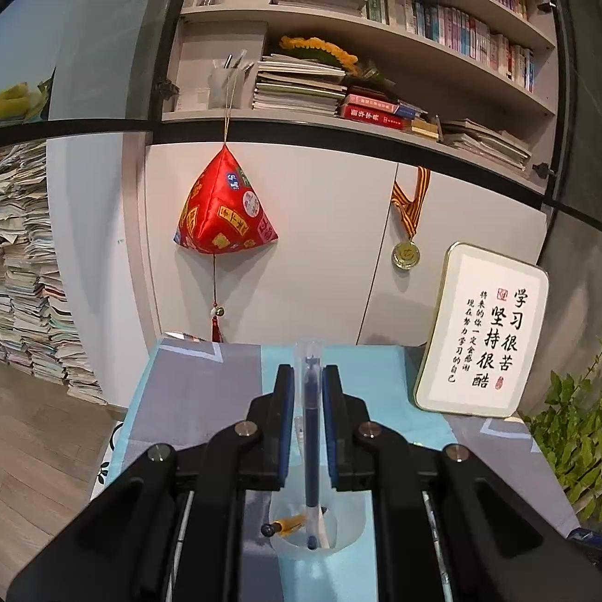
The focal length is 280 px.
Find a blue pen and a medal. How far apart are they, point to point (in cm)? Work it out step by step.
Blue pen: pixel (311, 440), depth ≈ 11.5 cm
Medal: pixel (406, 252), depth ≈ 60.6 cm
Offset in the image plane ≈ 27.3 cm
Depth offset = 60.6 − 11.5 = 49.1 cm
Straight-line distance = √(offset in the image plane² + depth offset²) = √(27.3² + 49.1²) = 56.2 cm
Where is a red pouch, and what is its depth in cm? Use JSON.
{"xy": [224, 209], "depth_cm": 41.0}
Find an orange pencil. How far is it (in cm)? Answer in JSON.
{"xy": [288, 526], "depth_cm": 15.3}
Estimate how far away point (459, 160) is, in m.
0.54
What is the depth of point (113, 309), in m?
0.55
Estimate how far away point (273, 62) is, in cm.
43.4
